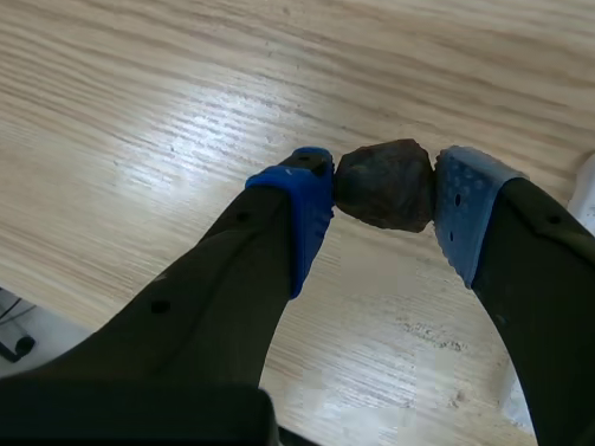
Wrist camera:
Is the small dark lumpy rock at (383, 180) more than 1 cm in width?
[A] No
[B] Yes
B
